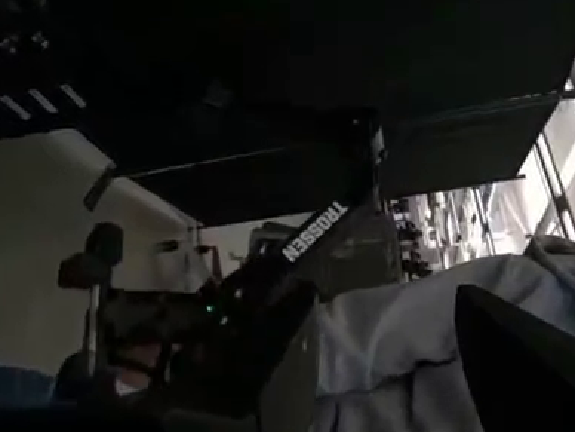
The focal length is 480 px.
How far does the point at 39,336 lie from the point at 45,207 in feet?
1.316

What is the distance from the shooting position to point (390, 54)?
1278 mm

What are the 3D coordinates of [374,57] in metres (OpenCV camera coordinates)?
(0.238, -0.432, 1.290)

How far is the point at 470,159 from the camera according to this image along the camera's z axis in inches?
77.41

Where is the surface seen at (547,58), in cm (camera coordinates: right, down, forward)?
(76.1, -46.2, 132.7)

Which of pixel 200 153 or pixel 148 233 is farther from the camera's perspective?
pixel 148 233

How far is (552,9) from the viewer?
3.735ft

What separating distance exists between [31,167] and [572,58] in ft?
5.499

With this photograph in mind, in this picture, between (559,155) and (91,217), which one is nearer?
(91,217)

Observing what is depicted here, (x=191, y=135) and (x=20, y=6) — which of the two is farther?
(x=191, y=135)

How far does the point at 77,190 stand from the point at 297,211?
1089mm

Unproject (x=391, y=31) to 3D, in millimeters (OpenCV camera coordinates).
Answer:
(266, -466, 1196)

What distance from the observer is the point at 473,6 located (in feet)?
3.667

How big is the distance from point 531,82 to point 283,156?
970mm

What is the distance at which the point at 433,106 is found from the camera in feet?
5.065

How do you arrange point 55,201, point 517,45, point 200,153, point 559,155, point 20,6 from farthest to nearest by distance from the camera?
point 559,155
point 200,153
point 55,201
point 517,45
point 20,6

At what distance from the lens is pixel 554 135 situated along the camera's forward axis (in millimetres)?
3402

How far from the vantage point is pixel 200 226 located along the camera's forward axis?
2717 millimetres

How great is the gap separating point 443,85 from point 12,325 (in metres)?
1.429

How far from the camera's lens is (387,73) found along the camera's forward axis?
53.79 inches

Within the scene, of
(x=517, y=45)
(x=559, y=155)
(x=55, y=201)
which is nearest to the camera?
(x=517, y=45)

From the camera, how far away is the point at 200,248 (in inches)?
105.14

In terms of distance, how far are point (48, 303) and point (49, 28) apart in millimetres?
1154
